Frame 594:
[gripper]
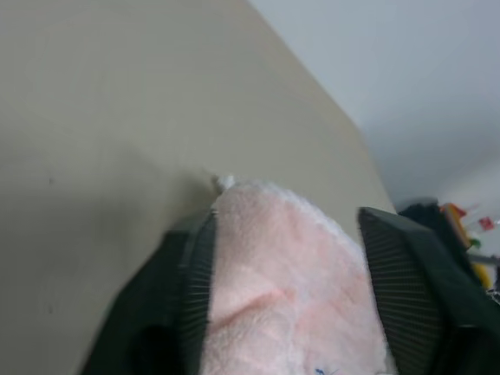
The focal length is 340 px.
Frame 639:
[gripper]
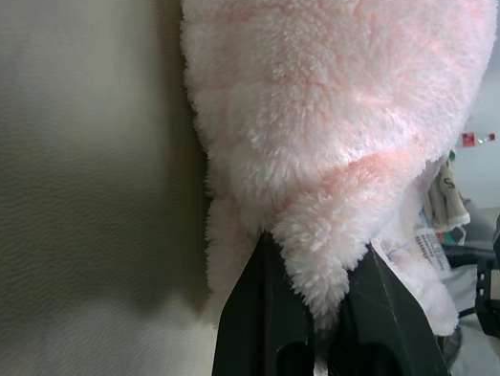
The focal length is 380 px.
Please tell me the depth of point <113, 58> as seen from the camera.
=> 8.0 cm
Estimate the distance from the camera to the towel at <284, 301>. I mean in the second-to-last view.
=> 17.5 cm
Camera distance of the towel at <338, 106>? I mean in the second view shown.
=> 6.8 cm
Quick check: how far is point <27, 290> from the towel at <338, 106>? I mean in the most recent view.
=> 6.3 cm
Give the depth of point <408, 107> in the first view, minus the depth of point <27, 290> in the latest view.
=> 81.6 cm
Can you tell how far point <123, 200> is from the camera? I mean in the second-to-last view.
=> 16.7 cm
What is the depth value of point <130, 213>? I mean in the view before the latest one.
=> 16.6 cm
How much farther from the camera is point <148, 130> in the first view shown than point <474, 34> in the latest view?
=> 13.0 cm
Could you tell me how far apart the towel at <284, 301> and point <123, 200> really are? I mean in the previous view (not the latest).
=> 9.5 cm
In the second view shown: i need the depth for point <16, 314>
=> 6.4 cm
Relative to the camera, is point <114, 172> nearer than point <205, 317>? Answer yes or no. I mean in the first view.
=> No
